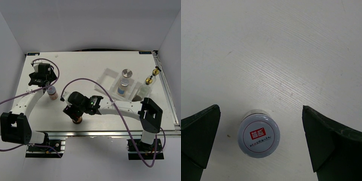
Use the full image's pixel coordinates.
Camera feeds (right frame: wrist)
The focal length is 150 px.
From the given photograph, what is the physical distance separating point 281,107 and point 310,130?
186mm

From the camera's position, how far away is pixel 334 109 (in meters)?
0.321

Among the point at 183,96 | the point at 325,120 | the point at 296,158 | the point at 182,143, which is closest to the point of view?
the point at 182,143

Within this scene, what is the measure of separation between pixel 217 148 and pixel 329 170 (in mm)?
254

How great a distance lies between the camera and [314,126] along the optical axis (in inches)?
4.36

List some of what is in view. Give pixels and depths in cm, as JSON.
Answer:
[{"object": "small pinkish-lidded jar", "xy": [258, 135], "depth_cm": 20.5}]

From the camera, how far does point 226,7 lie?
1.000 ft

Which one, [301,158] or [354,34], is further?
[354,34]

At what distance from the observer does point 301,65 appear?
12.52 inches

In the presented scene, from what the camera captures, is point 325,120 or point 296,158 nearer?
point 325,120

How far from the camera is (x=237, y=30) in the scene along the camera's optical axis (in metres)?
0.305

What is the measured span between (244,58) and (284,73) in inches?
3.49

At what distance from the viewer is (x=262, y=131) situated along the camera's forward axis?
0.674ft

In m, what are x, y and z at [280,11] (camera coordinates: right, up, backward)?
(0.020, 0.169, -0.319)

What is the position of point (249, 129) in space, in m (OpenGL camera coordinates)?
(-0.030, -0.054, -0.204)

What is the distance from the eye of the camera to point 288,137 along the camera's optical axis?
0.305 metres

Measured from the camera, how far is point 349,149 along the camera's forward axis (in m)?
0.066

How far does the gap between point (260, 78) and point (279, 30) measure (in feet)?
0.366
